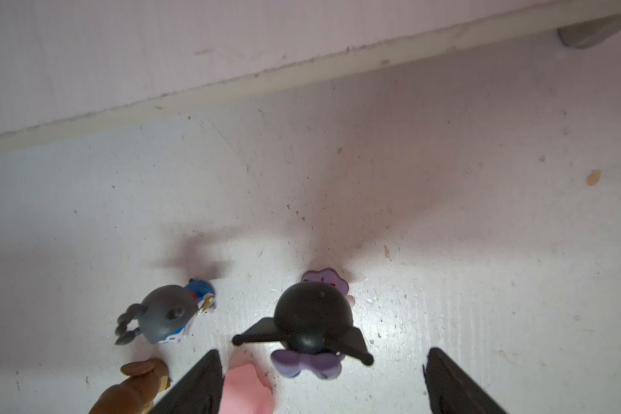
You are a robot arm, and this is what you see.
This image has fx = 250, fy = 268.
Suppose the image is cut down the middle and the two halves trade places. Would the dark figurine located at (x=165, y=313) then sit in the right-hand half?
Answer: yes
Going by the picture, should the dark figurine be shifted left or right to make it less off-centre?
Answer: right
